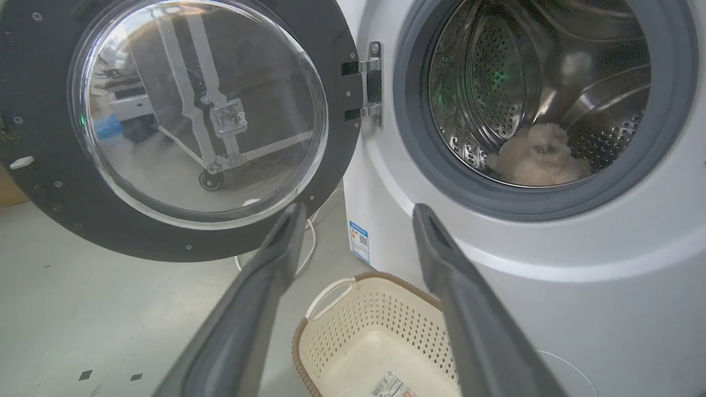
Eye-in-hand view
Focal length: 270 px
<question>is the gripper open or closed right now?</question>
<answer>it's open</answer>
<question>Estimate the distance from the camera to the point at (180, 73). Give it in cm.</question>
<answer>33.1</answer>
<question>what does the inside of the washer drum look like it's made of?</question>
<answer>it looks like shiny perforated metal.</answer>
<question>So how far away from us is the door at (49, 182) in this picture? Give it in cm.</question>
<answer>31.6</answer>
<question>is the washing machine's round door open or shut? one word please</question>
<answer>open</answer>
<question>what is distance of the point at (648, 280) to the camera
Give it in cm.</question>
<answer>26.4</answer>
